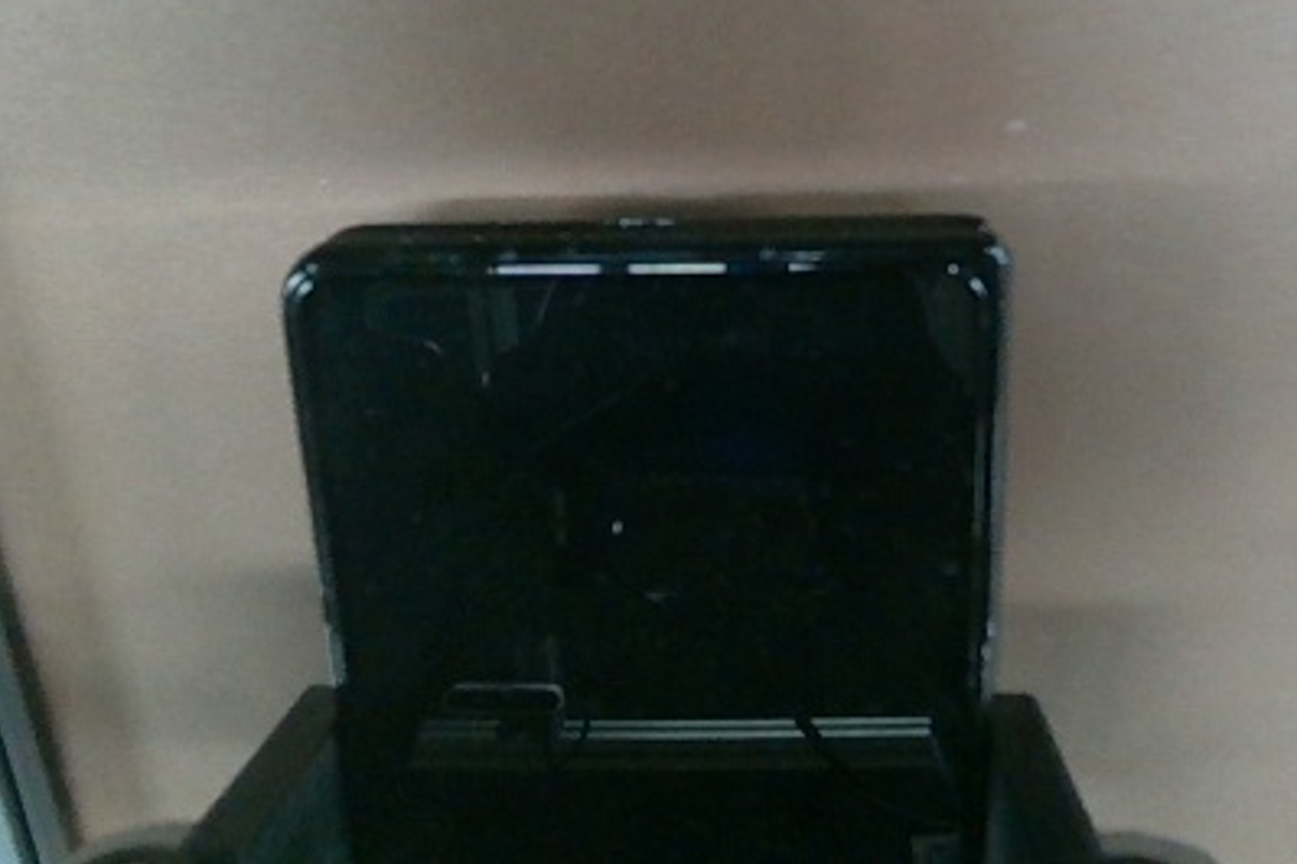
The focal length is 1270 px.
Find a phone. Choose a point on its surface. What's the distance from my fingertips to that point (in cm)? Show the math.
Where the fingertips would meet: at (681, 741), depth ≈ 16.4 cm
Phone: at (650, 480), depth ≈ 12.6 cm
Ahead = object depth - fingertip depth = 12.6 - 16.4 = -3.8 cm
Right of the fingertips ≈ -0.1 cm
Down from the fingertips ≈ -4.0 cm
Distance = √(ahead² + right² + down²) = √((-3.8)² + (-0.1)² + (-4.0)²) = 5.5 cm
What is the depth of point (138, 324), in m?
0.158
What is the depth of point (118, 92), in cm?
14.9
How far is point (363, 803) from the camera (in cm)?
13.5
